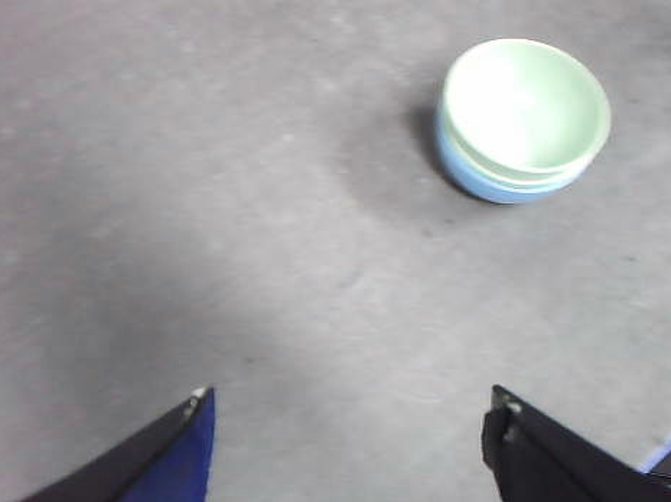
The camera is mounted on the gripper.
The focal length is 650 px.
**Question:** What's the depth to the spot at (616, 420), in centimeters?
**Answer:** 51.2 cm.

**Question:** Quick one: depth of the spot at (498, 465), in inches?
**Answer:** 4.7 in.

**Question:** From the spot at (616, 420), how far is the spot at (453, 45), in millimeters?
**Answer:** 404 mm.

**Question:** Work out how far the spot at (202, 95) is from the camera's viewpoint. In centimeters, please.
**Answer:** 62.9 cm.

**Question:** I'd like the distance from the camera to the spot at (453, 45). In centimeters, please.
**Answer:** 69.0 cm.

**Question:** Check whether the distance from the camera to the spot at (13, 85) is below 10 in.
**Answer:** No.

